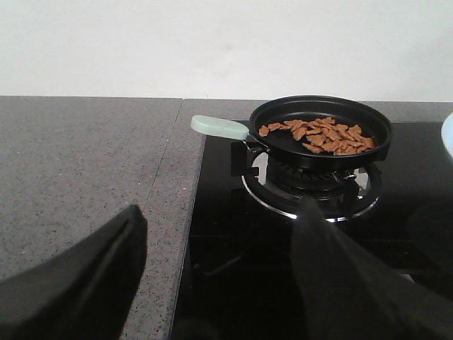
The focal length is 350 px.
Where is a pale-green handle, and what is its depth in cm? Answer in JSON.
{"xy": [203, 124], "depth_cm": 34.8}
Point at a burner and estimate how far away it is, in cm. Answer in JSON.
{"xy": [280, 184], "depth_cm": 42.7}
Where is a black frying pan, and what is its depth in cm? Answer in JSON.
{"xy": [306, 108], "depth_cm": 48.4}
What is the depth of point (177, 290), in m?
0.321
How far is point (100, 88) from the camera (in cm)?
69.7
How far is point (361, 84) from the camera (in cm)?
67.7
